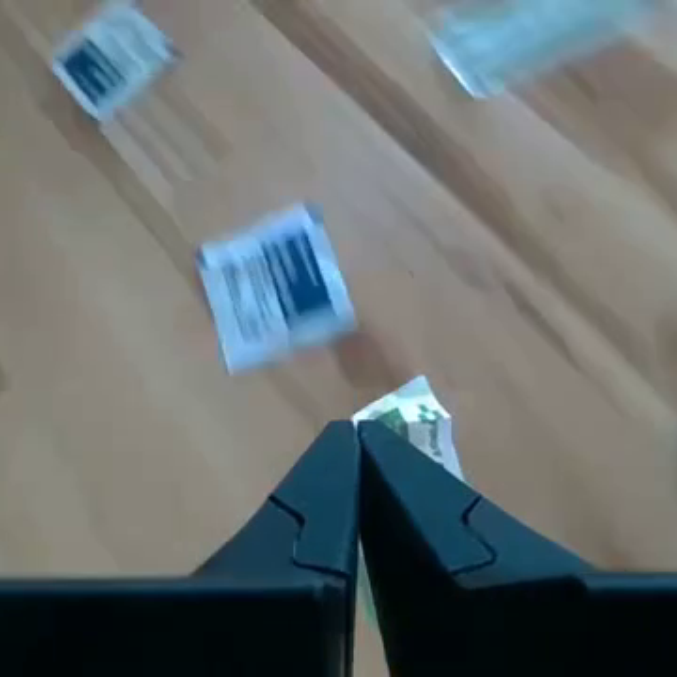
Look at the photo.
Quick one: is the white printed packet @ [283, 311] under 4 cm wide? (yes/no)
no
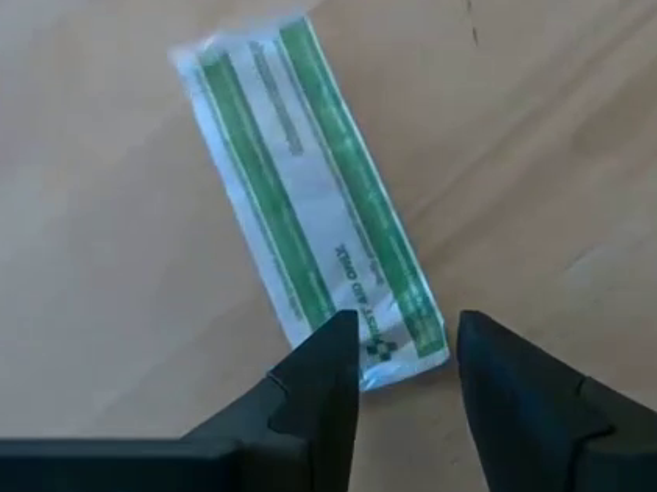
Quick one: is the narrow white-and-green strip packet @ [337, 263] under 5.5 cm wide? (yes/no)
yes
